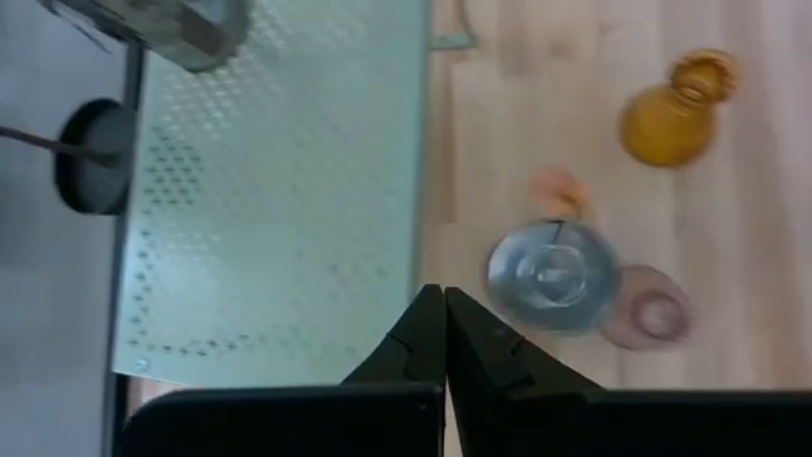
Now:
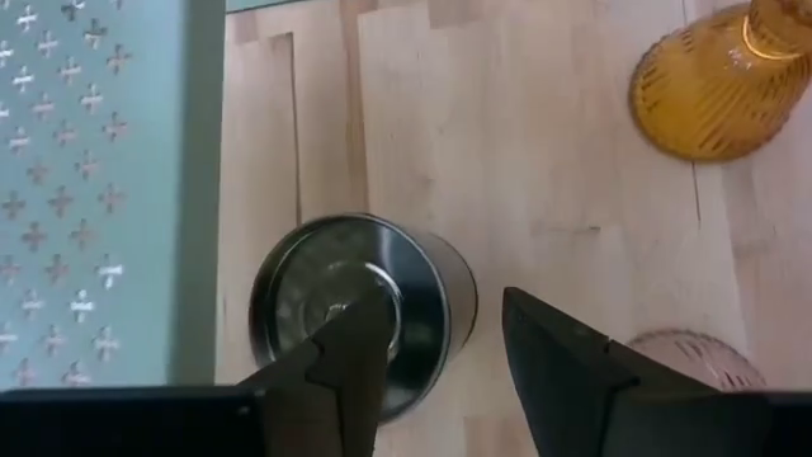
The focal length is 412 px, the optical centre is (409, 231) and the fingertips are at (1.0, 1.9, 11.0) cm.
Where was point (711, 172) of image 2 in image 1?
[666, 173]
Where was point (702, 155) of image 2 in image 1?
[661, 163]
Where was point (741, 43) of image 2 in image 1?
[674, 107]
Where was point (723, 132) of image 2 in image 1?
[671, 150]
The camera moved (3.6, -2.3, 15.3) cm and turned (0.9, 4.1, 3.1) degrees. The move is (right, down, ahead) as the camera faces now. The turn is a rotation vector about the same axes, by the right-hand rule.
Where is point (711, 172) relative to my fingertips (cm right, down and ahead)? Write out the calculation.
Match in image 1: (666, 173)
Lens distortion: small
Corrected for the turn = (666, 173) rotated by (-0.9, -4.1, -3.1) degrees = (623, 169)
Shift in x = 623 - 711 = -88 px
Pixels from centre = 623 - 409 = 214 px
Depth = (focal length * move right - pixels from centre * move ahead) / shift = (412 * 3.6 - 214 * 15.3) / (-88) = (1483.2 - 3274.2) / (-88) = -1791 / (-88) = 20.4 cm
Right of the camera ≈ 15.2 cm
Down from the camera ≈ -3.0 cm
Offset = (right, down, depth) - fingertips = (15.2, -3.0, 20.4) - (1.0, 1.9, 11.0) = (14.2, -4.9, 9.4) cm
If I closed now, would that point be between the fingertips? no
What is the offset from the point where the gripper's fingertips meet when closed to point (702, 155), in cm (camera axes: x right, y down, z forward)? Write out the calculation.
Match in image 1: (661, 163)
Lens distortion: small
Corrected for the turn = (661, 163) rotated by (-0.9, -4.1, -3.1) degrees = (618, 160)
Shift in x = 618 - 702 = -84 px
Pixels from centre = 618 - 409 = 209 px
Depth = (focal length * move right - pixels from centre * move ahead) / shift = (412 * 3.6 - 209 * 15.3) / (-84) = (1483.2 - 3197.7) / (-84) = -1714.5 / (-84) = 20.4 cm
Right of the camera ≈ 14.7 cm
Down from the camera ≈ -3.8 cm
Offset = (right, down, depth) - fingertips = (14.7, -3.8, 20.4) - (1.0, 1.9, 11.0) = (13.7, -5.7, 9.4) cm
If I closed now, would that point be between the fingertips? no
